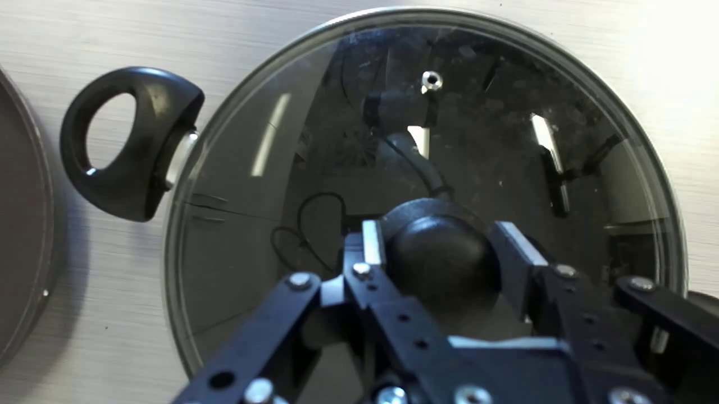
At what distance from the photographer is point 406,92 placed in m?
0.206

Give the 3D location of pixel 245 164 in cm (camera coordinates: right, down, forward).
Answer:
(-5.8, -2.0, 20.8)

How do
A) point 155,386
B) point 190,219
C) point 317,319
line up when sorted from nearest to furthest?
1. point 317,319
2. point 190,219
3. point 155,386

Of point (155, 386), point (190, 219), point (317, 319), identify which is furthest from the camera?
point (155, 386)

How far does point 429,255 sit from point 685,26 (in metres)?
0.329

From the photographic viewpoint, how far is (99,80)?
218mm

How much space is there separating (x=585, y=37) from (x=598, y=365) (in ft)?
1.054

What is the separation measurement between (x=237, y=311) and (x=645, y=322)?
0.170m

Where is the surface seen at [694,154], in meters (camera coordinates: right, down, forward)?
(0.259, -0.038, 0.321)

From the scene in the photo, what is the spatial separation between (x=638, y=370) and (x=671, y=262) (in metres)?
0.151

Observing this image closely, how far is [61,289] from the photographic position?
1.057 ft

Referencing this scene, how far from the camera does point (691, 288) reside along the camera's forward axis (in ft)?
1.038

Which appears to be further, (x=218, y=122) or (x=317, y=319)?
(x=218, y=122)

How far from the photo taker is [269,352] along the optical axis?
9.0cm

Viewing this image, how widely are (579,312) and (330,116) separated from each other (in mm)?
146

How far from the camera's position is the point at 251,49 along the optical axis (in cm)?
32.6

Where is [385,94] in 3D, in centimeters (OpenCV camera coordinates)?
(1.2, -5.5, 20.7)

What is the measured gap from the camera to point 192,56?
0.326 meters

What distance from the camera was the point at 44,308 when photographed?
0.977 feet

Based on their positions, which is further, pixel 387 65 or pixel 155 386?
pixel 155 386

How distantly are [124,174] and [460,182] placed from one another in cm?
17.5

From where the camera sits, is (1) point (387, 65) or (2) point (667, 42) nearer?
(1) point (387, 65)

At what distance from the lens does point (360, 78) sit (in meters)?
0.208
